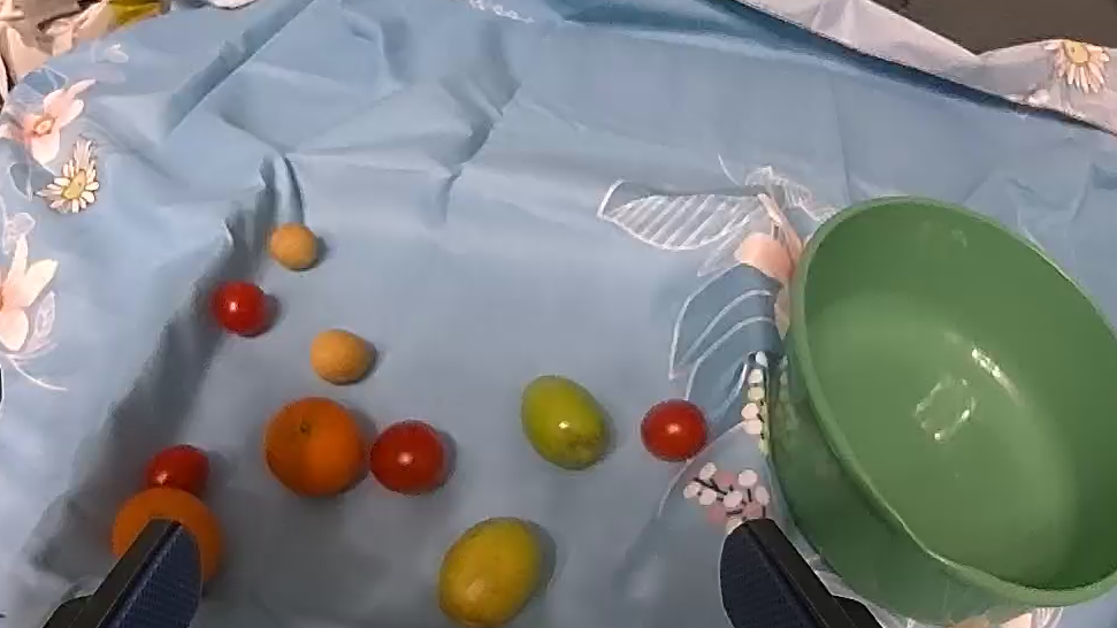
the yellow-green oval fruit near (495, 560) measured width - 3.5 centimetres
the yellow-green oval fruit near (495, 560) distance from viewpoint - 24.8 centimetres
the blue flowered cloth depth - 44.0 centimetres
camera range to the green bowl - 28.8 centimetres
